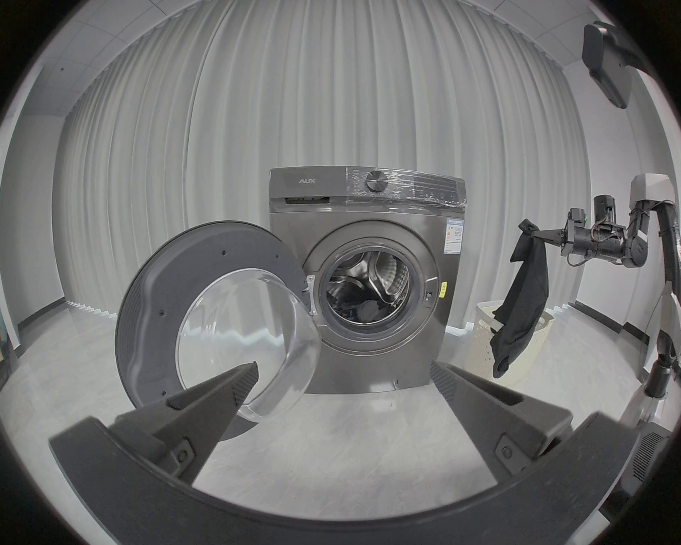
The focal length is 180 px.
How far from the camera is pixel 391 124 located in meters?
0.788

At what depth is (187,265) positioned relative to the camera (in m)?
0.210

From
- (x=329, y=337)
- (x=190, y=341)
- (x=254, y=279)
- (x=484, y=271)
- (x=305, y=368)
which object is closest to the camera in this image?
(x=190, y=341)

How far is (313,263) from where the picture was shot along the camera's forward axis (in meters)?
0.531

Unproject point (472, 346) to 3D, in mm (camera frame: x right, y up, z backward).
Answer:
(617, -350, -714)

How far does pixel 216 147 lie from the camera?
2.377 feet

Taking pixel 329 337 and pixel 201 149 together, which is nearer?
pixel 329 337

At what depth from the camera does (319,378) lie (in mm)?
646

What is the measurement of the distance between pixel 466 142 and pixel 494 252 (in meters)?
0.688

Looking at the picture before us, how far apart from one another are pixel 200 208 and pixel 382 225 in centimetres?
93.7

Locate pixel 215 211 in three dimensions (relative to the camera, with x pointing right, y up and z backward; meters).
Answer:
(-0.653, 0.313, -0.819)

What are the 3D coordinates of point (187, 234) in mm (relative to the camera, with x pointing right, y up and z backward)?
(-225, 56, -220)

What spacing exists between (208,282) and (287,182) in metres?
0.336

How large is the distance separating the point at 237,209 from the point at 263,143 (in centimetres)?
35.7

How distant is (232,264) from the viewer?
28.0cm

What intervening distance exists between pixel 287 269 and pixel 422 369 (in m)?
0.653

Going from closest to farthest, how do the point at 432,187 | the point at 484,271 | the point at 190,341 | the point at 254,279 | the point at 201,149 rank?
the point at 190,341 < the point at 254,279 < the point at 432,187 < the point at 201,149 < the point at 484,271

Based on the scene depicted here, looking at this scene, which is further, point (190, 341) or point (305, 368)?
point (305, 368)

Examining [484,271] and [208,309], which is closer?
[208,309]

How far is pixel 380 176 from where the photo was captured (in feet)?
1.467

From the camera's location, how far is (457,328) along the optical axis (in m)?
1.099

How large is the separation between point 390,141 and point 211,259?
0.986 meters

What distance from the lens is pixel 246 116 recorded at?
696 millimetres
